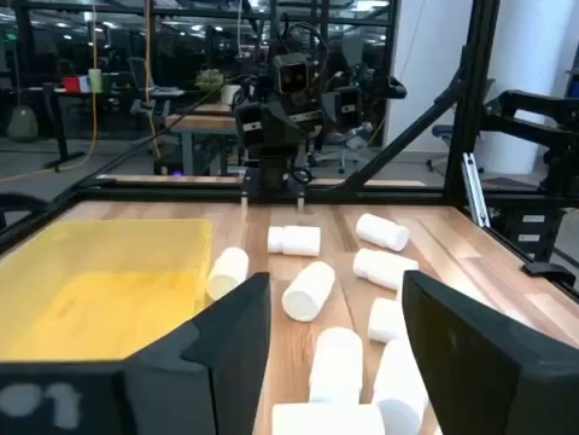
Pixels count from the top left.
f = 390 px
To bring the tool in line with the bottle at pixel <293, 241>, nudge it left.
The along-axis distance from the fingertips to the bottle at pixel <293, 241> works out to 15.9 in.
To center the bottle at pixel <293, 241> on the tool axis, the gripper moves 1.1 in left and 6.1 in down.
